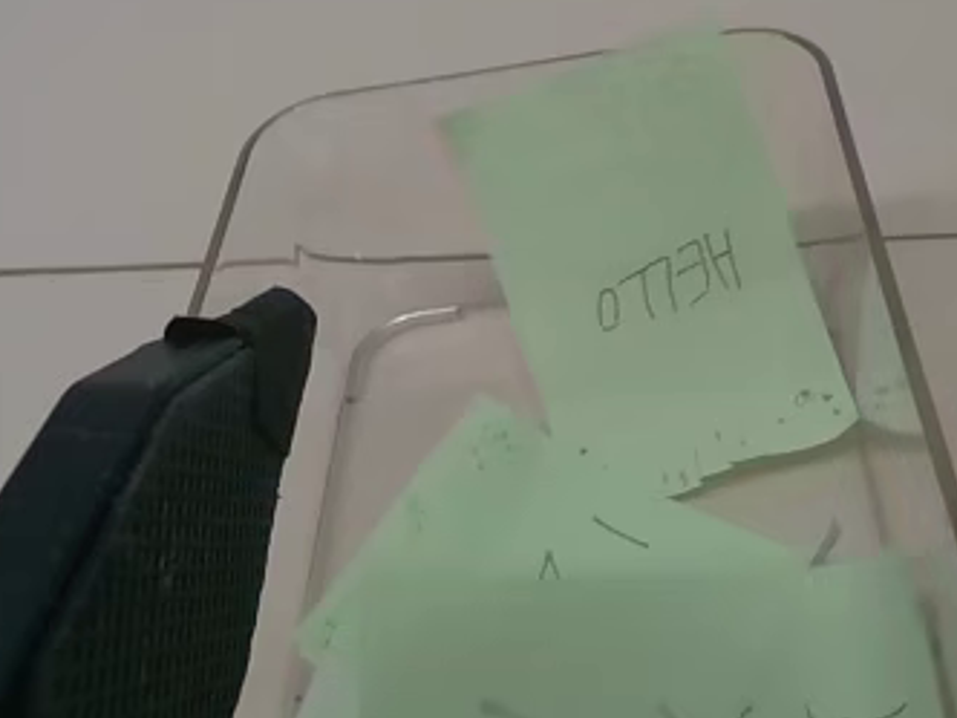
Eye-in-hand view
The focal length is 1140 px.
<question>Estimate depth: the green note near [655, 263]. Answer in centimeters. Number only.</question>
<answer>20.6</answer>
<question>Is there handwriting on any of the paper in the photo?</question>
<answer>Yes, one of the papers has a word handwritten on it.</answer>
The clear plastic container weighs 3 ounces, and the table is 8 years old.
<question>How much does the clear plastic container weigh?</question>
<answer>3 ounces</answer>
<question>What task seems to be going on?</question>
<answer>Possibly handling sticky notes in a clear container</answer>
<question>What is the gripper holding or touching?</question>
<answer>The gripper doesn't appear to be holding anything in this view.</answer>
